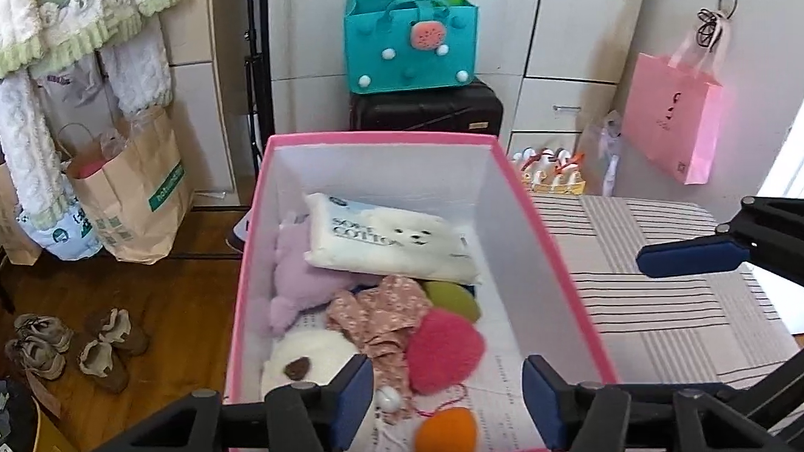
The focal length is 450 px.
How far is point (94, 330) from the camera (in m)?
0.90
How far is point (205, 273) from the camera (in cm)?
115.3
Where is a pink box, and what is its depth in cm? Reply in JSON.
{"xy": [463, 179], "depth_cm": 40.8}
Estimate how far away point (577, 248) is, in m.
0.46
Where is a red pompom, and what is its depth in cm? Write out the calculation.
Position in the image: (446, 349)
Endpoints: (415, 391), (466, 319)
Size in the image = √((466 − 415)² + (391 − 319)²) = 88 px
Physical size ≈ 6.1 cm
Depth = focal length × physical size ÷ size in the image = 450 × 6.1 ÷ 88 = 31.2 cm
